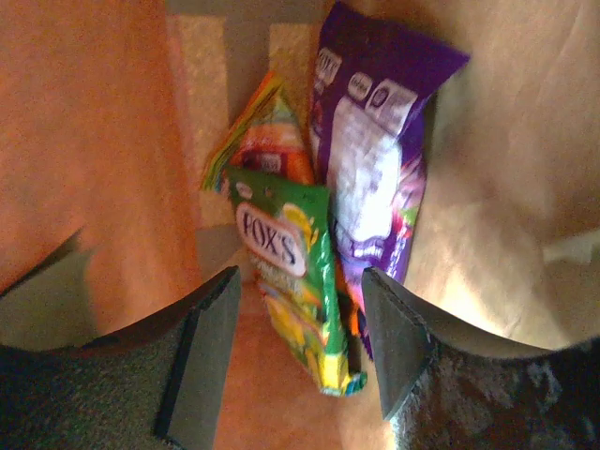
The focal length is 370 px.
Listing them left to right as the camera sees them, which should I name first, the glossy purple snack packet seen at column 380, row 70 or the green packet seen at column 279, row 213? The green packet.
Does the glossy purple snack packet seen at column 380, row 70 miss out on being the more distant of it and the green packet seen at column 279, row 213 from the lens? Yes.
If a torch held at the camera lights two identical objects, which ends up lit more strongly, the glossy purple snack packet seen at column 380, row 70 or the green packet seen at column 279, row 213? The glossy purple snack packet.
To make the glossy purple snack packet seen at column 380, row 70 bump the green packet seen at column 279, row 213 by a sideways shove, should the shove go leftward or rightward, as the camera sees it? Leftward.
